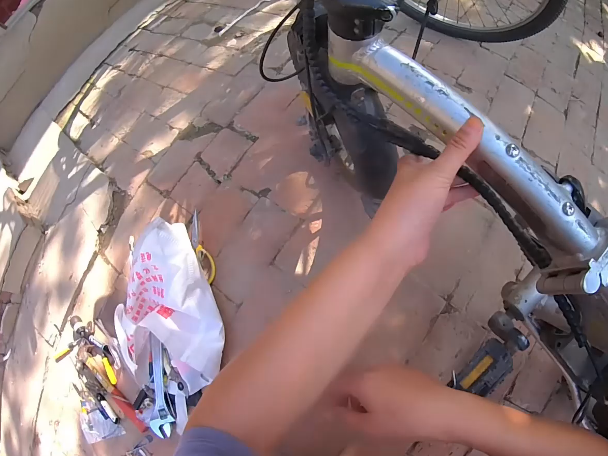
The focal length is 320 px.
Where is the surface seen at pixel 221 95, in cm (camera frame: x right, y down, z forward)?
(-26.4, -40.8, 90.2)

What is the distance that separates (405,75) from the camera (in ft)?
0.798

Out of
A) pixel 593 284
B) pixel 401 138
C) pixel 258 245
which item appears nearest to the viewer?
pixel 593 284

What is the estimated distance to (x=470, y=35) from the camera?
31.23 inches

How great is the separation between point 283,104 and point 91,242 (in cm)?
69.0

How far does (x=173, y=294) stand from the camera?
579 mm

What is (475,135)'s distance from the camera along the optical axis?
0.690 feet

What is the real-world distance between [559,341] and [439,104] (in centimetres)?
36.8

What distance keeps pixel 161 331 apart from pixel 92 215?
1.733ft

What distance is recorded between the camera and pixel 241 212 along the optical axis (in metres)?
0.744

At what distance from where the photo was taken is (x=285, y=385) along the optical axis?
0.729 feet

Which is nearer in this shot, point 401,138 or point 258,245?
point 401,138

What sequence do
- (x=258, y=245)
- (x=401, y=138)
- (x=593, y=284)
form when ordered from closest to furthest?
(x=593, y=284)
(x=401, y=138)
(x=258, y=245)

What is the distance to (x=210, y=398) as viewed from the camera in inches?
8.99

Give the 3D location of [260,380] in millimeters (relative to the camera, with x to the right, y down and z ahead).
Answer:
(-36, 115, 222)

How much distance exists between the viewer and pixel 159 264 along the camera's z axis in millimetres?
560

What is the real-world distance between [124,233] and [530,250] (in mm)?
926

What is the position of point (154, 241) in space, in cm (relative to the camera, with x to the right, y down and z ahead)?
(-27.5, 1.9, 53.9)

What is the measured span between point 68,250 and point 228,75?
0.754 metres

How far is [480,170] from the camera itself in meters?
0.233

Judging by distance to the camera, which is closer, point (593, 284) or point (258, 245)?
point (593, 284)

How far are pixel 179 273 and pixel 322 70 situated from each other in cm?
42.8
